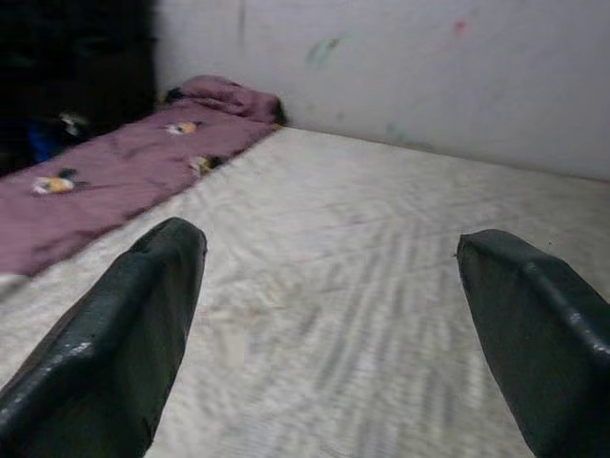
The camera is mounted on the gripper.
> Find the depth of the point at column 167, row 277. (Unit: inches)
3.0 inches from the camera.
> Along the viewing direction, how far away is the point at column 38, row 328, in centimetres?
It's about 58.1 centimetres away.
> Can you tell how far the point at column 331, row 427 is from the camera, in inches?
The point at column 331, row 427 sits about 18.5 inches away.
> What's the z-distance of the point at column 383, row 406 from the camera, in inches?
The point at column 383, row 406 sits about 19.5 inches away.
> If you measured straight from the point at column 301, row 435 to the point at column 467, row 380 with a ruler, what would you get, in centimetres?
They're about 24.7 centimetres apart.
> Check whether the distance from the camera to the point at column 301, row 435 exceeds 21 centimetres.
yes
